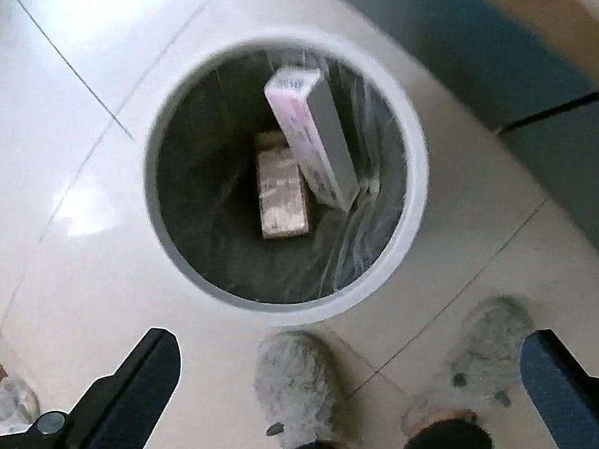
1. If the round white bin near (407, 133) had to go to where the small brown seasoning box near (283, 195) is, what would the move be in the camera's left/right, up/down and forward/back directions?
Left by 120mm, down by 38mm, forward by 172mm.
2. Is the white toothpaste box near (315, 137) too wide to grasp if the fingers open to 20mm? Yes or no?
Yes.
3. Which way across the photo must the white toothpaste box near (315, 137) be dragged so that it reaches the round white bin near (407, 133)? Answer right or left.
Right.
